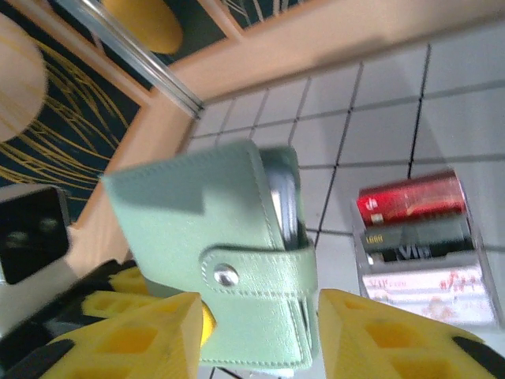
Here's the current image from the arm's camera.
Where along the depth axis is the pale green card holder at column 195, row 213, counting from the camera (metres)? 0.122 m
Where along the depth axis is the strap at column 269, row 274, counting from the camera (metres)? 0.125 m
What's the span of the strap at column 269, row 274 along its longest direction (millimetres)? 48 mm
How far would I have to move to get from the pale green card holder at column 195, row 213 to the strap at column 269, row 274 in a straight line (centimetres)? 3.8 cm
